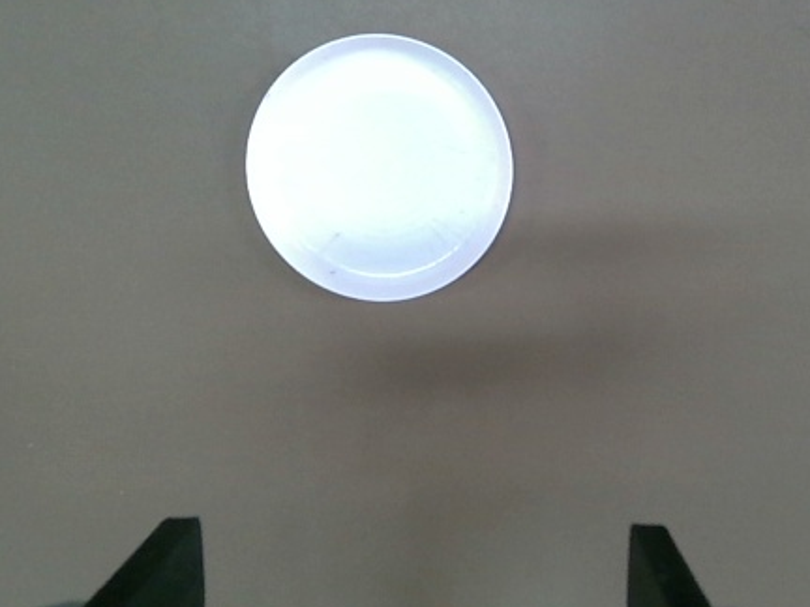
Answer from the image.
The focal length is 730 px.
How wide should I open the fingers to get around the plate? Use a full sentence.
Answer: The plate is roughly 18.5 centimetres across.
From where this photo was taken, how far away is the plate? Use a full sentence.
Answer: The distance between the lens and the plate is 51.7 centimetres.
